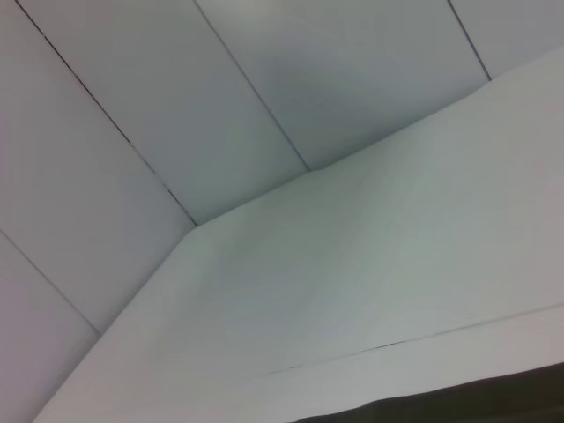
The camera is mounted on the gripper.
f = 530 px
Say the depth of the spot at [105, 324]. 112.1 centimeters
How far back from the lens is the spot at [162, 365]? 76.9 centimeters
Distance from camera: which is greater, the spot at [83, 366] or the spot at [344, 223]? the spot at [83, 366]
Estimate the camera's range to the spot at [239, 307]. 76.9 centimeters
